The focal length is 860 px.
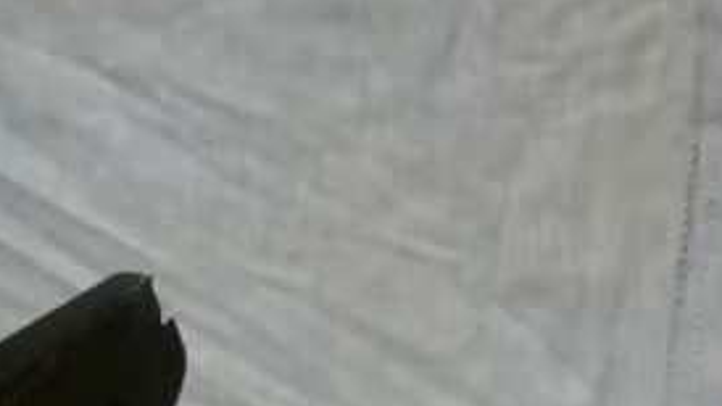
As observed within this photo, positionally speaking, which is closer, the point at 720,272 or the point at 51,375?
the point at 51,375

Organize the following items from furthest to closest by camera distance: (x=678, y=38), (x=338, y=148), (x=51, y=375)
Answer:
(x=338, y=148) → (x=678, y=38) → (x=51, y=375)

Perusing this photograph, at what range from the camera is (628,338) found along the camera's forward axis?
0.207 m

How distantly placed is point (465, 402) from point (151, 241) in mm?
90

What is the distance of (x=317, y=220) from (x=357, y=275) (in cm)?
1.7

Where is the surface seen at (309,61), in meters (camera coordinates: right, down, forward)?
(-0.012, -0.035, 0.214)

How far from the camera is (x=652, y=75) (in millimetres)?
194

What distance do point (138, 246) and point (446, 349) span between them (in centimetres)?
8.4

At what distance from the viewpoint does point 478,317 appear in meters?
0.215

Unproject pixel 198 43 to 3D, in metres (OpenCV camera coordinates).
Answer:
(-0.040, -0.040, 0.220)

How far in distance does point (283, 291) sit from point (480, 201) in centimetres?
5.6

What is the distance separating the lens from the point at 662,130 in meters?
0.195

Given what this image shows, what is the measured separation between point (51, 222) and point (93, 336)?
0.534 ft

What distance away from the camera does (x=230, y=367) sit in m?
0.235

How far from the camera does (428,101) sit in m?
0.208

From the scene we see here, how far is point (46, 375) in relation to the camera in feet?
0.263

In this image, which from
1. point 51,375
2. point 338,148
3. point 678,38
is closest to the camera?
point 51,375

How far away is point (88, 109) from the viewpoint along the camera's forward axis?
0.759 feet

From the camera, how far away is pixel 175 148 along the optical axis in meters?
0.227

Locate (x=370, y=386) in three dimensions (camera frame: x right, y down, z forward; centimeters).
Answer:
(0.3, 4.6, 22.6)

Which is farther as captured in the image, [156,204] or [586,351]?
[156,204]

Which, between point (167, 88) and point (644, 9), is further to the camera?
point (167, 88)

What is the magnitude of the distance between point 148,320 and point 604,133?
13.3 cm
